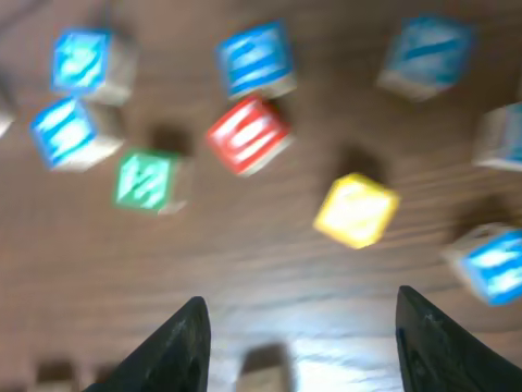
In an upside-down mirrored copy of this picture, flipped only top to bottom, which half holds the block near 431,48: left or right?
Right
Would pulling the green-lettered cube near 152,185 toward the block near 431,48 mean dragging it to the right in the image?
Yes
